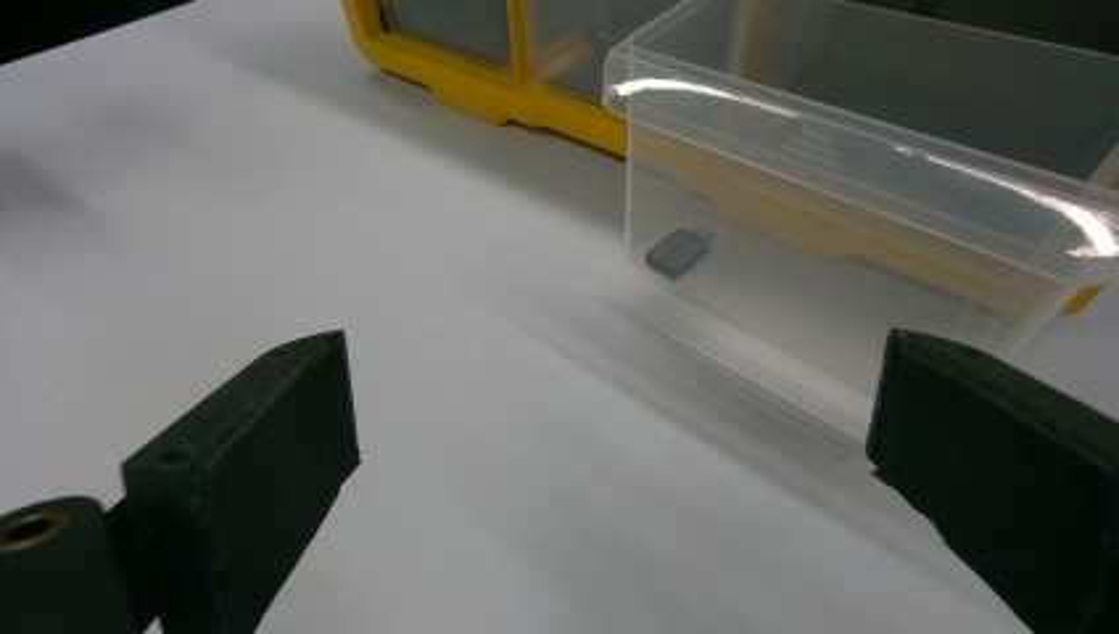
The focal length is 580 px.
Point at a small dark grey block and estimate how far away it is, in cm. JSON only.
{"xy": [676, 252], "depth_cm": 19.7}
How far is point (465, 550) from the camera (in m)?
0.17
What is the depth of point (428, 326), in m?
0.23
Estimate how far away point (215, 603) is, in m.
0.06
